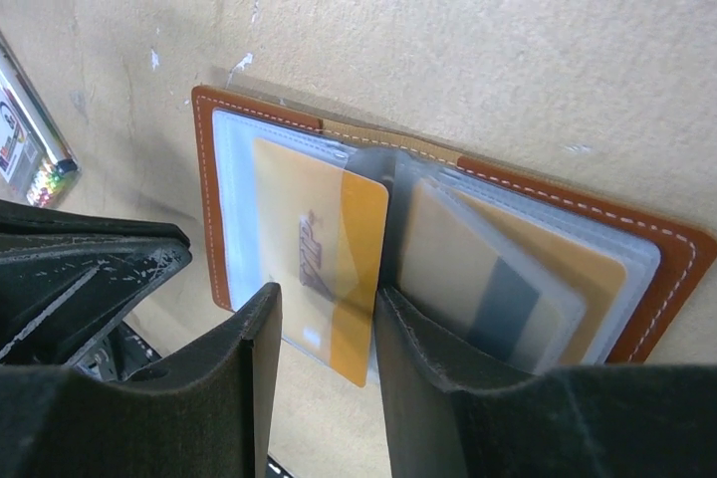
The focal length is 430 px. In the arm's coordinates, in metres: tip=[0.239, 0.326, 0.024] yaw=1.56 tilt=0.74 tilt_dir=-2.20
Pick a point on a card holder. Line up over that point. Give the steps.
Card holder: at (685, 246)
Where the gripper would land: (333, 285)
Offset right in the image ≈ 0.089 m
Offset up in the image ≈ 0.041 m
Image right, in the arm's axes = (cos(yaw), sin(yaw)) = (cos(1.56), sin(1.56)) = (0.011, 1.000)
Image up, in the arm's axes = (-sin(yaw), cos(yaw)) = (-1.000, 0.011)
Move = offset right × image right + offset up × image up = 0.089 × (0.011, 1.000) + 0.041 × (-1.000, 0.011) = (-0.040, 0.089) m
New position = tip + move = (0.239, 0.326) + (-0.040, 0.089) = (0.199, 0.415) m
Length of the move = √((-0.040)² + 0.089²) = 0.098 m
Lined up already (within 0.02 m)? 0.098 ≥ 0.02, so no
